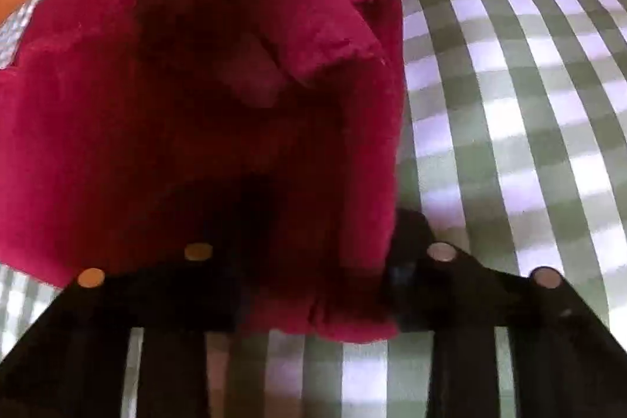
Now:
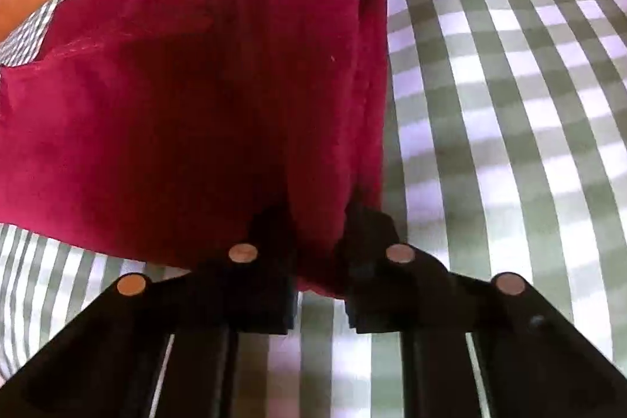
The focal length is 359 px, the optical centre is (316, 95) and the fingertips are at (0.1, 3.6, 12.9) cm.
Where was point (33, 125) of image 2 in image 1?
[8, 134]
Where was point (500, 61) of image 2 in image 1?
[540, 107]
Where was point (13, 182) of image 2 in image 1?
out of view
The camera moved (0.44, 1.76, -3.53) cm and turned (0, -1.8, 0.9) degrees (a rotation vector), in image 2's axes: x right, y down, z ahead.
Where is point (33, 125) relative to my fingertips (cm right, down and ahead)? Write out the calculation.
Same point in image 1: (8, 134)
Lens distortion: too large to triangulate
Depth ≈ 23.2 cm
Right of the camera ≈ -23.8 cm
Down from the camera ≈ 2.5 cm
Offset = (right, down, depth) − fingertips = (-23.8, 2.5, 23.2) − (0.1, 3.6, 12.9) = (-23.9, -1.1, 10.3) cm
Between the fingers? no
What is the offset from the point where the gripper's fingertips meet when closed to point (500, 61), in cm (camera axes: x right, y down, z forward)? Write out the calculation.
Same point in image 1: (540, 107)
Lens distortion: too large to triangulate
Depth ≈ 14.7 cm
Right of the camera ≈ 8.3 cm
Down from the camera ≈ -1.5 cm
Offset = (right, down, depth) − fingertips = (8.3, -1.5, 14.7) − (0.1, 3.6, 12.9) = (8.2, -5.1, 1.8) cm
Between the fingers? no
